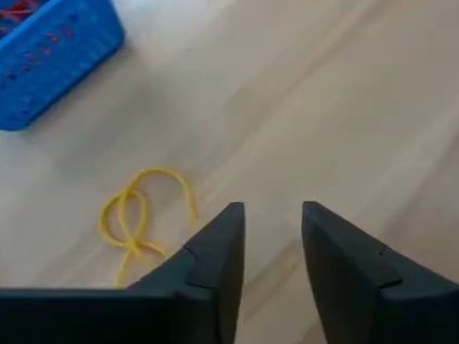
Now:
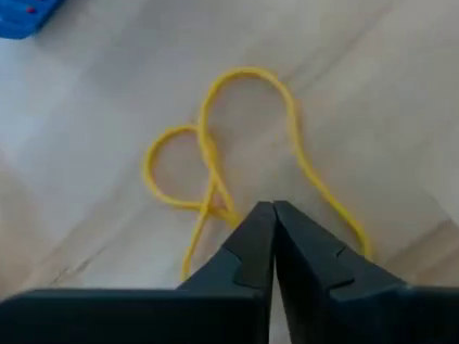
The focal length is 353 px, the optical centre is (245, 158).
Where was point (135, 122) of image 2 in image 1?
[95, 189]
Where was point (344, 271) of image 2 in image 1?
on the gripper
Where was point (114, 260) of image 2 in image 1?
hidden
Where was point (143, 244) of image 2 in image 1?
[95, 276]
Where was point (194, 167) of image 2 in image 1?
[137, 218]
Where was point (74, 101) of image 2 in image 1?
[49, 176]
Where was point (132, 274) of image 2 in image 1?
hidden
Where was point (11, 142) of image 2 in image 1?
out of view
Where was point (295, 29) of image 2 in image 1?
[203, 134]
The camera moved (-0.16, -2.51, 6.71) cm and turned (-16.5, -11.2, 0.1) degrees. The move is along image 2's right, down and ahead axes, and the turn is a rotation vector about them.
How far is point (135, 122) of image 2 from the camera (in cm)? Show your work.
In image 1: (95, 189)
Lens distortion: small
Without the rotation = (95, 189) rotated by (16.5, 11.2, -0.1) degrees = (170, 87)
Parallax in x = 170 - 135 = 35 px
Pixels from centre = 170 - 245 = -75 px
Depth = (focal length · move right - pixels from centre · move ahead) / parallax = (353 · (-0.16) - (-75) · 6.71) / 35 = (-56.48 - (-503.25)) / 35 = 446.77 / 35 = 12.8 cm
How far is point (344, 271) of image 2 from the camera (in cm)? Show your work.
In image 1: it moves with the camera, so can't triangulate
Depth ≈ 6.3 cm
